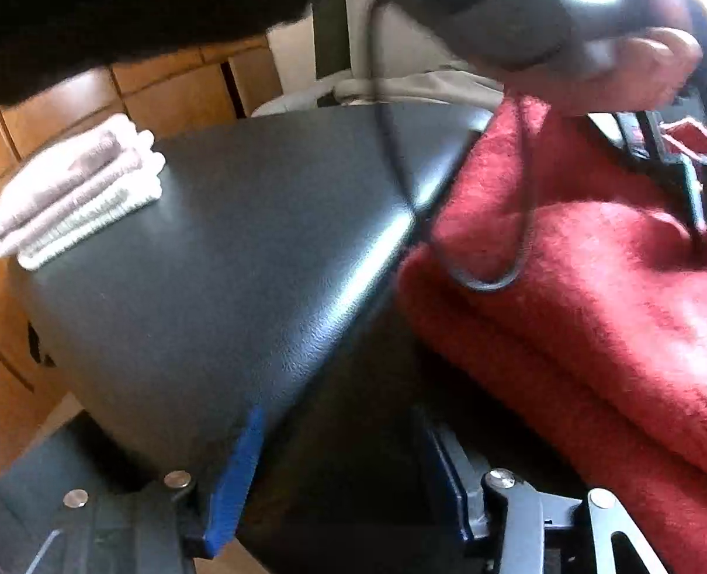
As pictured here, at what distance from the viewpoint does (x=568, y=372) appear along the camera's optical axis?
10.2 centimetres

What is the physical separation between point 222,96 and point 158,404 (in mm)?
1320

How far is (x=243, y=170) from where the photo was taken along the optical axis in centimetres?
38.6

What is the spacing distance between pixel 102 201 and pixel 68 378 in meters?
0.293

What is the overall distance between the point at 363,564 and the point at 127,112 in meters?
1.265

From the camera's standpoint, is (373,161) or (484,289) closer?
(484,289)

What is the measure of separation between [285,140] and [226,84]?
989 mm

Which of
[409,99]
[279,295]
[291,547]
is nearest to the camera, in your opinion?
[291,547]

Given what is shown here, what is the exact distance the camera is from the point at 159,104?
3.178 ft

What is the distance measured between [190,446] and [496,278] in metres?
0.139

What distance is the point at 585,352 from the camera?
92mm

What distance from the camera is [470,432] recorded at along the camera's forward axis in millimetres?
121

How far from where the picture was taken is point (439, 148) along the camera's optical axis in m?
0.331

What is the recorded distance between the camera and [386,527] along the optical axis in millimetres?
99

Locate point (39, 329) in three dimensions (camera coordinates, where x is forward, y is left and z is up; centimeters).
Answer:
(23.4, 28.6, -3.2)

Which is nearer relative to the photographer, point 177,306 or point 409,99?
point 177,306

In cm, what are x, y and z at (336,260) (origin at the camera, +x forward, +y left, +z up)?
(21.4, 1.0, 1.6)

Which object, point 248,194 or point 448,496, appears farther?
point 248,194

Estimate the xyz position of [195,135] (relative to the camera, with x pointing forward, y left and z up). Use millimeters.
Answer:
(677, 335, 334)

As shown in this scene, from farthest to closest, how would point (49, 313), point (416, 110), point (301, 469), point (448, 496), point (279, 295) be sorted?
1. point (416, 110)
2. point (49, 313)
3. point (279, 295)
4. point (301, 469)
5. point (448, 496)

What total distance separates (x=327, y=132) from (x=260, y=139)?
0.368 feet

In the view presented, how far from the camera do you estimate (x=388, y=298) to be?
0.183m

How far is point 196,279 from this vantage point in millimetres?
228
